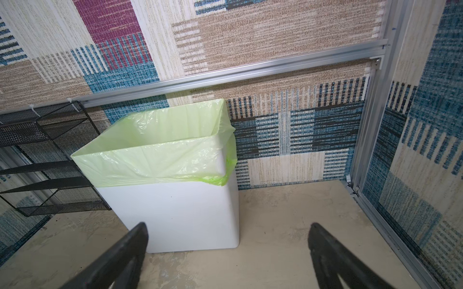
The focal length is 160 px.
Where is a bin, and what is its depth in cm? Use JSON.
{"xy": [158, 165], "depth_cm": 29.3}
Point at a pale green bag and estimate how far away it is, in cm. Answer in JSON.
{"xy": [160, 146], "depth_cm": 27.5}
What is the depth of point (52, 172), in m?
0.619
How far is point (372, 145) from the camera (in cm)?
47.1
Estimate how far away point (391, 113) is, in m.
0.401
